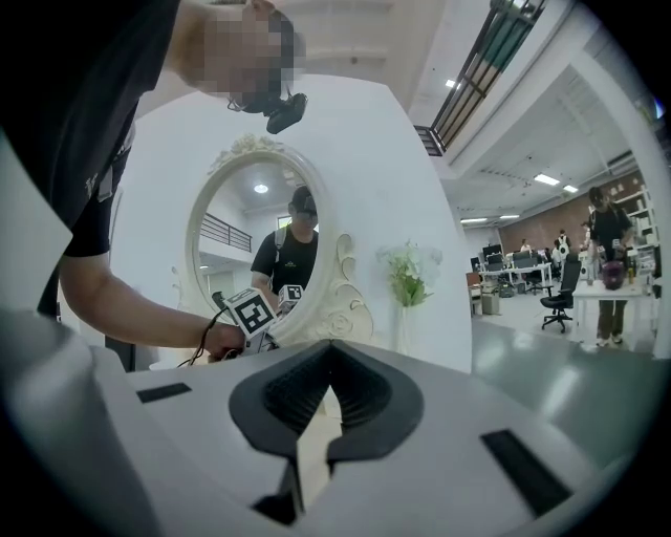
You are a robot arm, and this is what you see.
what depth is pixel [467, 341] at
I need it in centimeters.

40.7 centimeters.

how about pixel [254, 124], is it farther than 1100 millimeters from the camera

No.

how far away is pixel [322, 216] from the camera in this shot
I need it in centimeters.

41.7 centimeters.

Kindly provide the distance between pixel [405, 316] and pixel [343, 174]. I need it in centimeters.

43.8 centimeters.

